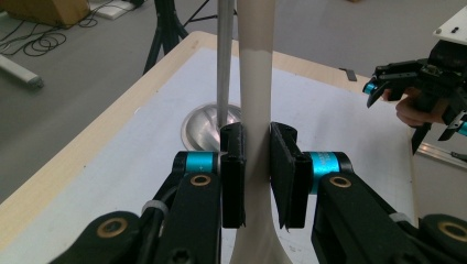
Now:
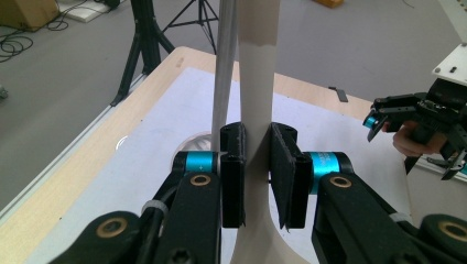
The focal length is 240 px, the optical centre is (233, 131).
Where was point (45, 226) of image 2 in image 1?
[72, 173]
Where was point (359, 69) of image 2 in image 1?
[381, 63]
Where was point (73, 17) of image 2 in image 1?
[101, 14]
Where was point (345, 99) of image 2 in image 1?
[354, 78]
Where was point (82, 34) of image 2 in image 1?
[109, 30]
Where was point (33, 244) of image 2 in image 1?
[62, 186]
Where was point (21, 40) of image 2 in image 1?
[56, 36]
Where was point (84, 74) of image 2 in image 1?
[110, 66]
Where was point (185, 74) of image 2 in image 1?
[199, 53]
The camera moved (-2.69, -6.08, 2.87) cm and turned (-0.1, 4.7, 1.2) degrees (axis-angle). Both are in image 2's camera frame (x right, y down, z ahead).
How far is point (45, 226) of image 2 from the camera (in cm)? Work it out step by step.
Match in image 1: (72, 173)
Lens distortion: small
Corrected for the turn = (72, 173) rotated by (0.1, -4.7, -1.2) degrees = (43, 179)
Shift in y = 179 - 226 = -47 px
Pixels from centre = 179 - 131 = 48 px
Depth = (focal length * move down - pixels from centre * move ahead) / shift = (240 * (-6.08) - 48 * 2.87) / (-47) = (-1459.2 - 137.76) / (-47) = -1596.96 / (-47) = 34.0 cm
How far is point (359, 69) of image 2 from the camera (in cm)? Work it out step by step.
Match in image 1: (381, 63)
Lens distortion: small
Corrected for the turn = (381, 63) rotated by (0.1, -4.7, -1.2) degrees = (354, 63)
Shift in y = 63 - 69 = -6 px, too small to triangulate
Depth: about 178.5 cm
